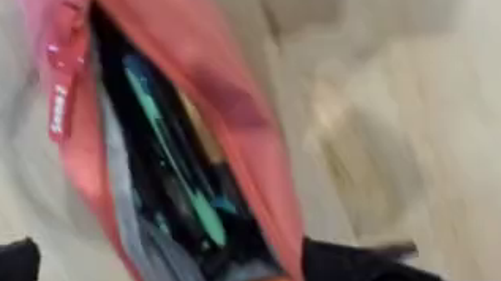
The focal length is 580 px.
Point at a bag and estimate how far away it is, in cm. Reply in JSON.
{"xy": [161, 120], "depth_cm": 30.1}
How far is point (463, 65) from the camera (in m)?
0.319
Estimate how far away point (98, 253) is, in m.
0.372
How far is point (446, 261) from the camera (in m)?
0.365
